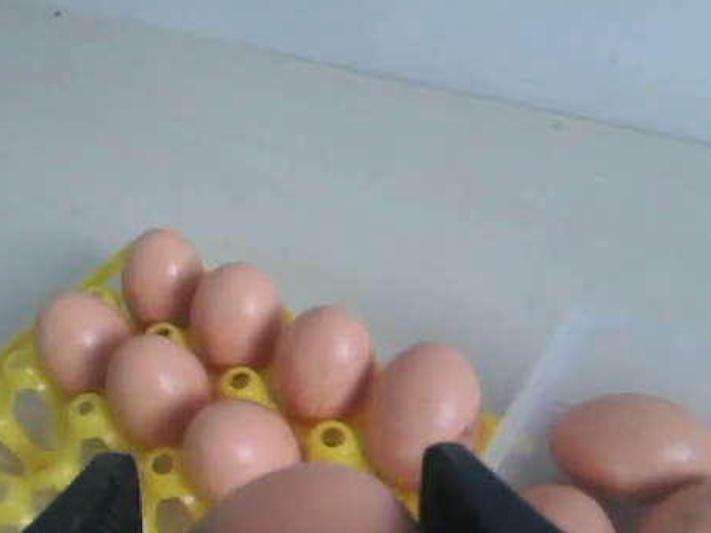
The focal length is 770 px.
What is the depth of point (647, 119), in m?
0.47
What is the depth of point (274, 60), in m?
0.59
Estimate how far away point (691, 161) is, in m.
0.44
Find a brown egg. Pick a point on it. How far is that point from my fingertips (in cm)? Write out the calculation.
Where the fingertips would meet: at (277, 507), depth: about 12.0 cm
Brown egg: at (630, 446), depth: about 28.5 cm
Ahead = object depth - fingertip depth = 28.5 - 12.0 = 16.5 cm
Right of the fingertips: about 13.2 cm
Down from the fingertips: about 2.4 cm
Total distance = sqrt(ahead^2 + right^2 + down^2) = sqrt(16.5^2 + 13.2^2 + 2.4^2) = 21.3 cm
